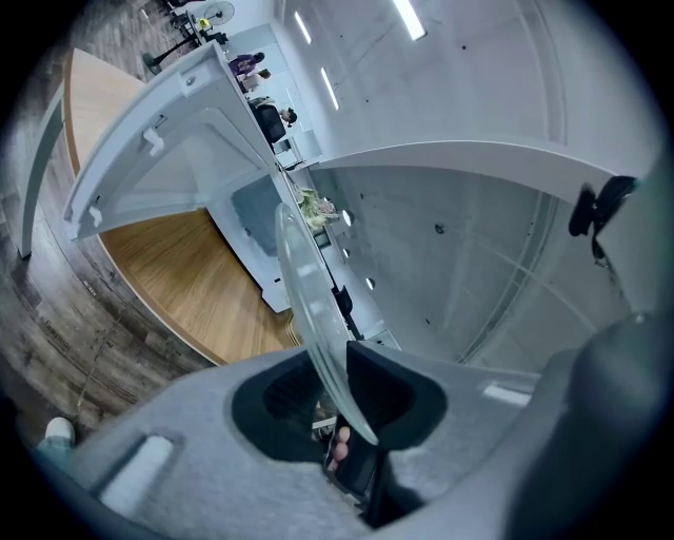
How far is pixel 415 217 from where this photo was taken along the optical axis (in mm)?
3247

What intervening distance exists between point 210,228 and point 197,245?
0.323 feet

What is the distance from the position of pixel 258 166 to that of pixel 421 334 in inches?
242.54

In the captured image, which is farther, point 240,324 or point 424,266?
point 424,266

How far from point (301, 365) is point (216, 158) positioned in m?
0.31

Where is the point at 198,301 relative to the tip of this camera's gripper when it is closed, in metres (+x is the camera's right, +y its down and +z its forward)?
(-0.280, 0.015, 0.144)

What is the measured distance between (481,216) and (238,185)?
2.98 metres

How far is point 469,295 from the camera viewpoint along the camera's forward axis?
2.74 meters

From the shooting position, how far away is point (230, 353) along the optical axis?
270mm

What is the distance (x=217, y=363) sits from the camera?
24.4cm

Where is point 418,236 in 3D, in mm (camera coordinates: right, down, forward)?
(1926, -695, 3451)

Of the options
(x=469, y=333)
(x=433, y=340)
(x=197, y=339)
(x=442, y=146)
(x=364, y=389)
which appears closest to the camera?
(x=364, y=389)

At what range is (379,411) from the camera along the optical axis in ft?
0.23

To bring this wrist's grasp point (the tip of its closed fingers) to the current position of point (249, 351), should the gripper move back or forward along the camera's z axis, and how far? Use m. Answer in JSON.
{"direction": "forward", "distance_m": 0.222}

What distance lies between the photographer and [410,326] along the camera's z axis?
5263mm

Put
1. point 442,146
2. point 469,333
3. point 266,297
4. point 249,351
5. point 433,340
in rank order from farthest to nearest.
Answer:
point 433,340 > point 469,333 > point 442,146 > point 266,297 > point 249,351

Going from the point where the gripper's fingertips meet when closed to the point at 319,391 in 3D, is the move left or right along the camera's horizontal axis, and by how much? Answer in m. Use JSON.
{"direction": "left", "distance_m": 0.019}

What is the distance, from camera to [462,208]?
2.13m

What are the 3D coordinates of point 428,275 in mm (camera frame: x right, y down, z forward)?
(2376, 243, 3785)

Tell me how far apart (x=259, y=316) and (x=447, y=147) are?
1543 mm

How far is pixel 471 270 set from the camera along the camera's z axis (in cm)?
248.1

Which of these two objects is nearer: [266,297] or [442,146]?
[266,297]

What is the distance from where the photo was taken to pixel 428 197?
2.67 meters

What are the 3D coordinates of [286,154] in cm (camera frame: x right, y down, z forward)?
(-158.0, -359.3, 437.4)

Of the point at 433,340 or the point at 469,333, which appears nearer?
the point at 469,333

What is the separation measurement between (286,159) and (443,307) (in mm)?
6383

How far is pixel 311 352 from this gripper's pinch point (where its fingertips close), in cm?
3.3
